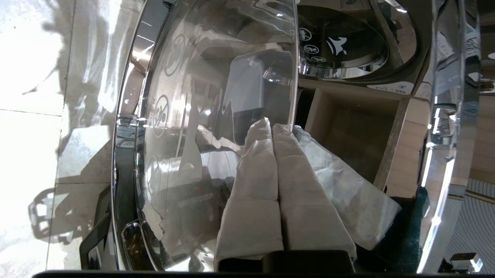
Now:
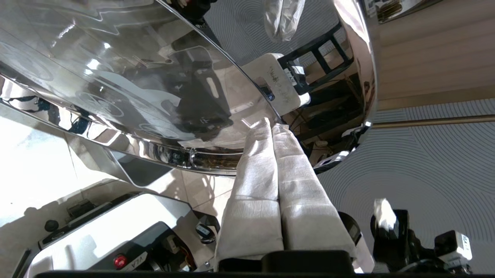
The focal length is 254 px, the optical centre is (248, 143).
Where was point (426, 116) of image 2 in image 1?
[479, 191]
